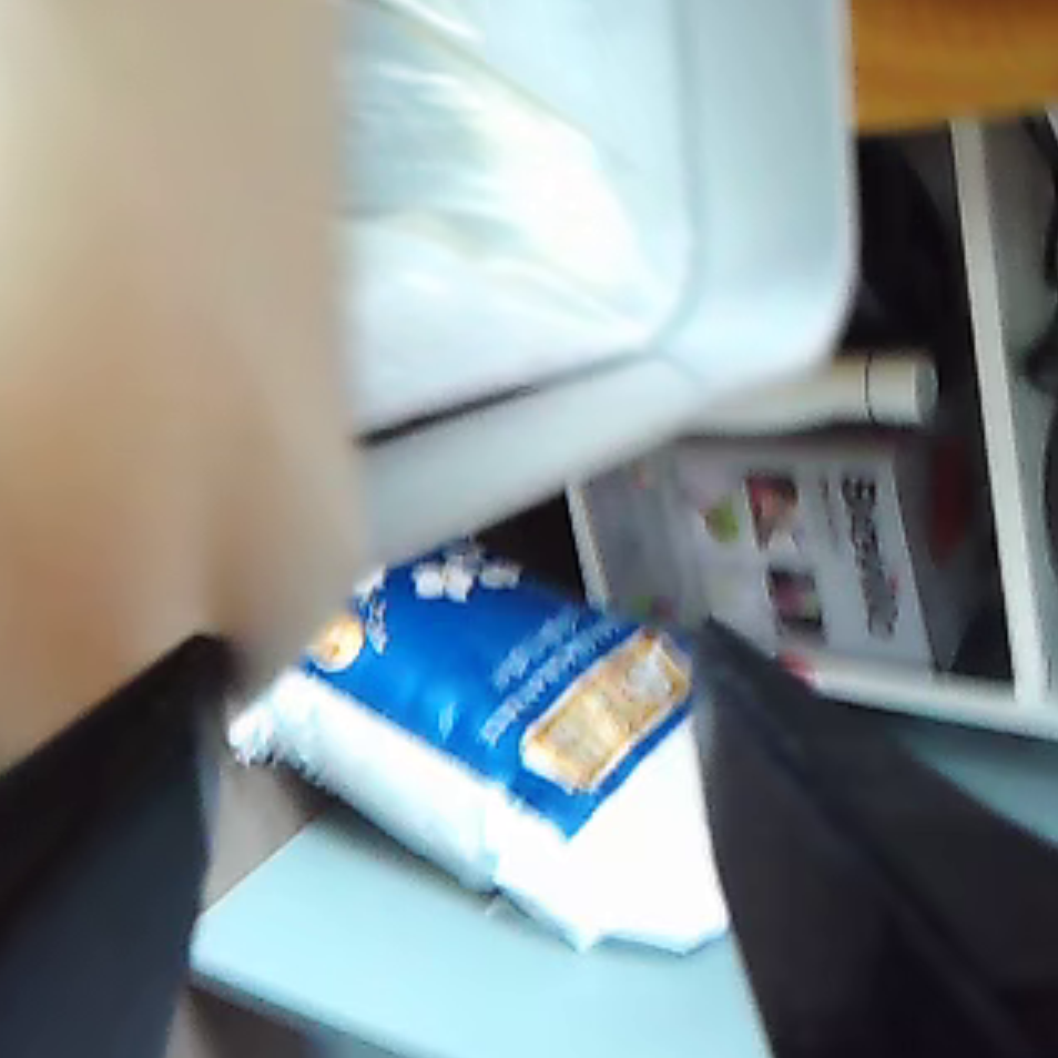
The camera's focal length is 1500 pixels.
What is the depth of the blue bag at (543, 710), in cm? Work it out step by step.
Real size ≈ 21.2 cm
Edge pixels: (451, 874), (600, 610)
Size in the image = √((600 − 451)² + (874 − 610)²) = 303 px
Distance = focal length × real size / size in the image = 1500 × 21.2 / 303 = 105.0 cm
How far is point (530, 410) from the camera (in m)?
0.235
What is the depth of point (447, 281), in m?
0.269
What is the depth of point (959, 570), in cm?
104.5
